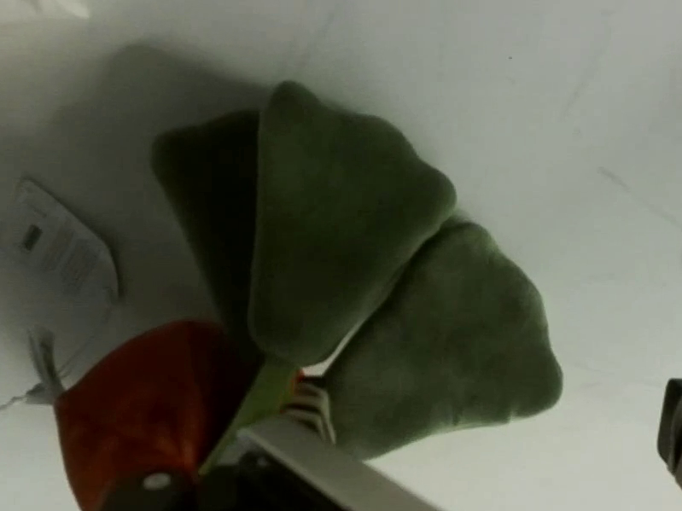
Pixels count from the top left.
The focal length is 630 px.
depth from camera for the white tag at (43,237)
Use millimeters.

243 millimeters

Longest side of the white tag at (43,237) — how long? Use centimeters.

5.3 centimeters

